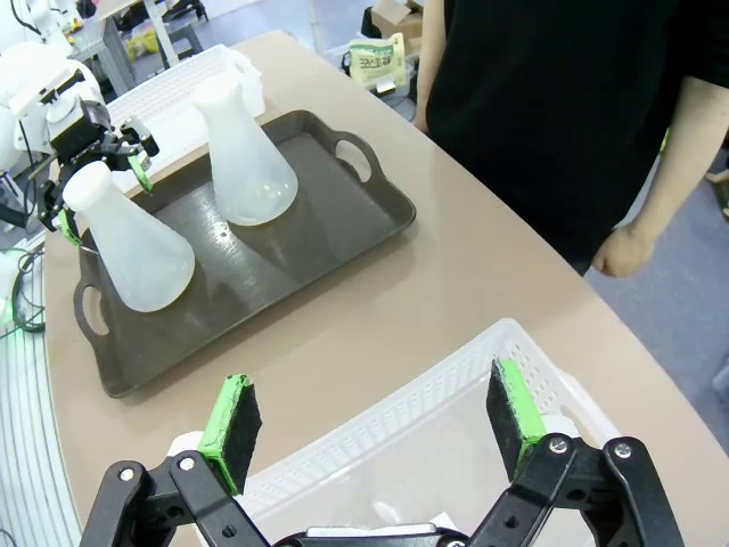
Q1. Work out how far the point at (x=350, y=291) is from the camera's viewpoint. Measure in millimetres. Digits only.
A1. 422

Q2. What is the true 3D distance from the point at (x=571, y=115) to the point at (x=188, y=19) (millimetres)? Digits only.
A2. 4320

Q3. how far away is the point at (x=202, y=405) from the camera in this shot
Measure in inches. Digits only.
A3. 14.6

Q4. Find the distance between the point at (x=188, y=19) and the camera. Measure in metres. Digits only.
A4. 3.309

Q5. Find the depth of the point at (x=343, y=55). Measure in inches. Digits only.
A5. 83.5

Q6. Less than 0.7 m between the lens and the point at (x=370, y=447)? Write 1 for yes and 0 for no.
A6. 1

